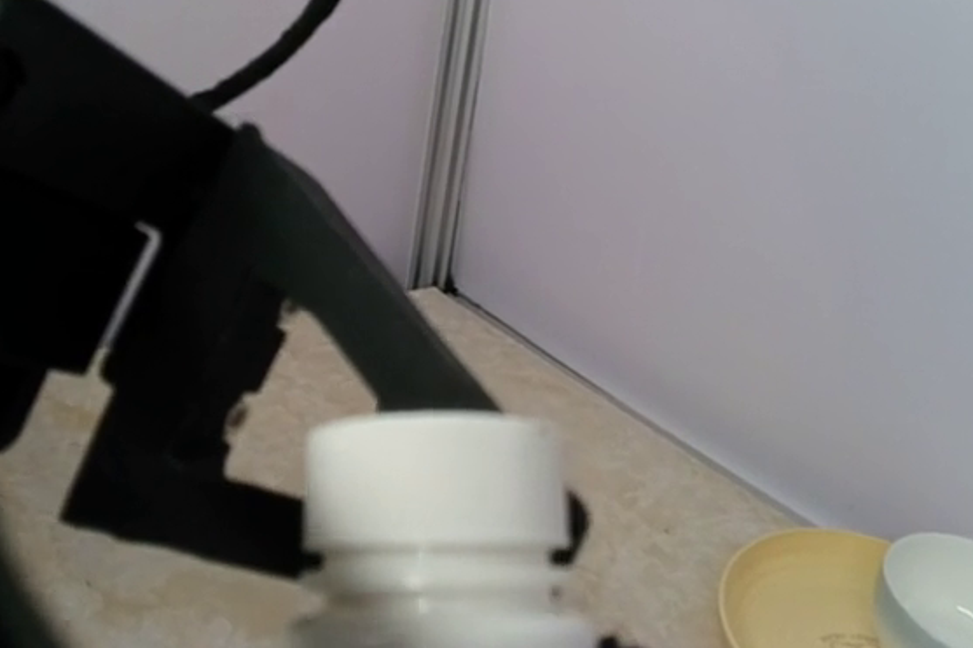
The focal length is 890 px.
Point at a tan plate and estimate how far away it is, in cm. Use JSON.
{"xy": [795, 587], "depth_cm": 52.5}
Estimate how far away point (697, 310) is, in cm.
71.0
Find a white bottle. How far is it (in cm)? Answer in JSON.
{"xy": [435, 509], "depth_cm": 8.0}
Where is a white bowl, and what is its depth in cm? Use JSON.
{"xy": [935, 577], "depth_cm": 47.8}
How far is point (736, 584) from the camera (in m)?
0.511
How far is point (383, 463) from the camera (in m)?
0.083
